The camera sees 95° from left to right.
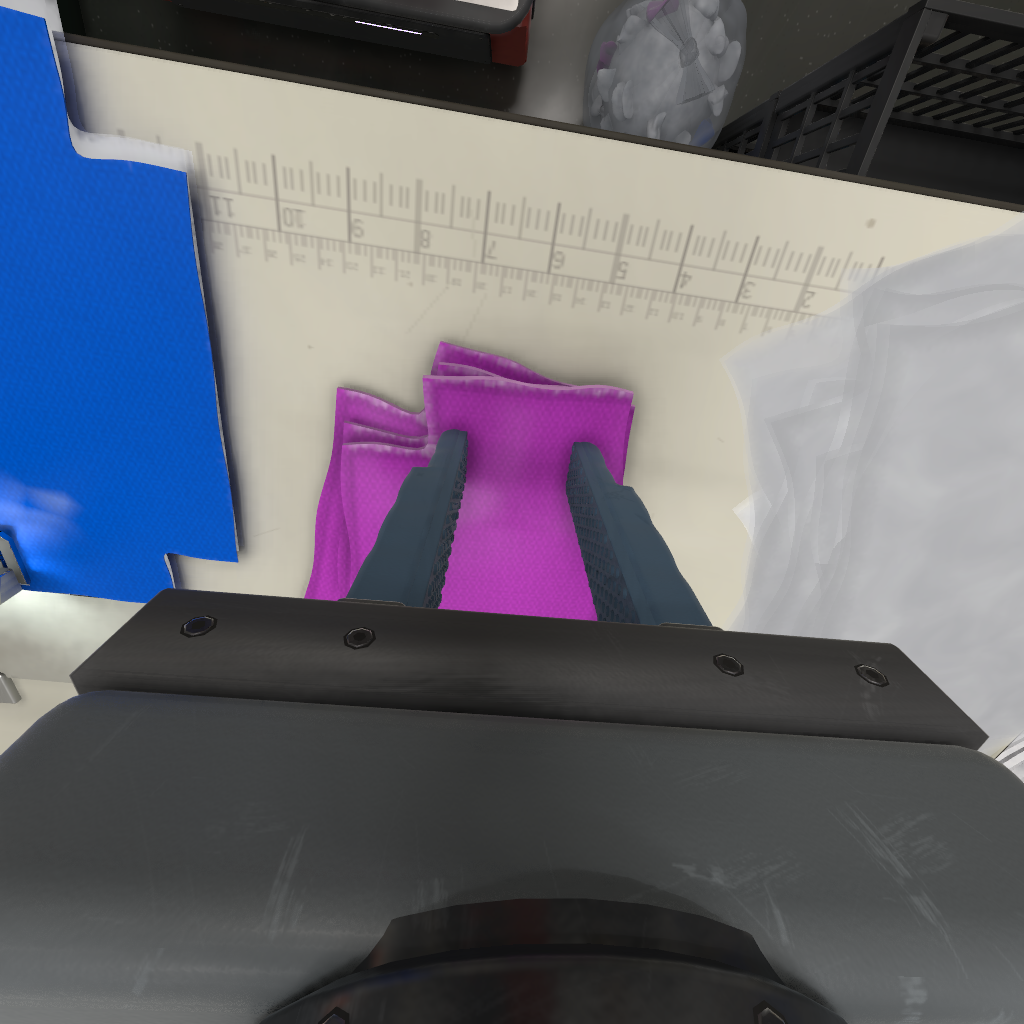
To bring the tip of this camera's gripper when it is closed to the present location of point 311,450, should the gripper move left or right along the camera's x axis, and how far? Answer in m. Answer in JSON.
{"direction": "left", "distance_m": 0.095}

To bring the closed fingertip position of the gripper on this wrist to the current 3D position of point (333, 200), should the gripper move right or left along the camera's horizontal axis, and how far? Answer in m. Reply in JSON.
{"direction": "left", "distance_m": 0.068}

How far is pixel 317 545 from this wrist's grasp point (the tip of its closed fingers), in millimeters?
112

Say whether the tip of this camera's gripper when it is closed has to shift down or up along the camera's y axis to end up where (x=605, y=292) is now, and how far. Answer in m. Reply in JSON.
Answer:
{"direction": "up", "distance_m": 0.064}

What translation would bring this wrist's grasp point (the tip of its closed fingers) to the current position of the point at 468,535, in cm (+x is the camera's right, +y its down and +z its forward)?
(-2.3, 3.4, 1.1)

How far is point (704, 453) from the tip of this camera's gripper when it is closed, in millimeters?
88

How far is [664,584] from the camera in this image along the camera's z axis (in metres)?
0.111

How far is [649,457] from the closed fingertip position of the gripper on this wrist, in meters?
0.062

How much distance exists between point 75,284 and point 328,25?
28.59 inches

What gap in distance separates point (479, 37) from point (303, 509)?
70.2 centimetres

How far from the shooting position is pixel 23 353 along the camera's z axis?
0.184 m

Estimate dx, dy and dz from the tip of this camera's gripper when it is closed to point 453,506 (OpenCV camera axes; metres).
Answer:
(-0.021, 0.021, -0.060)

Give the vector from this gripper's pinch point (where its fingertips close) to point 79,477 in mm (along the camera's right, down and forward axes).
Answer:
(-197, 7, 1)

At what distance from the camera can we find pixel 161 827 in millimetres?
45

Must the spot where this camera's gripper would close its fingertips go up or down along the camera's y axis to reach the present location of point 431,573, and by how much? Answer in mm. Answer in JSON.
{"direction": "down", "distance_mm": 37}

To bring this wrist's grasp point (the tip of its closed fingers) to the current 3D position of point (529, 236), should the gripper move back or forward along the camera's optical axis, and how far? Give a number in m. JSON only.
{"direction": "back", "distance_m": 0.033}

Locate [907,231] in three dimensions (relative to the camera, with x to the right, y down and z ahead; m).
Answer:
(0.149, -0.105, 0.174)

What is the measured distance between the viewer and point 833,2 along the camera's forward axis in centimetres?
68.8

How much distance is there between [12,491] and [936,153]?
96.1 centimetres

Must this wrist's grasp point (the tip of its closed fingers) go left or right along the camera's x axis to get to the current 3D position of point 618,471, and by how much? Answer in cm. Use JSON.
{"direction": "right", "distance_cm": 4.5}
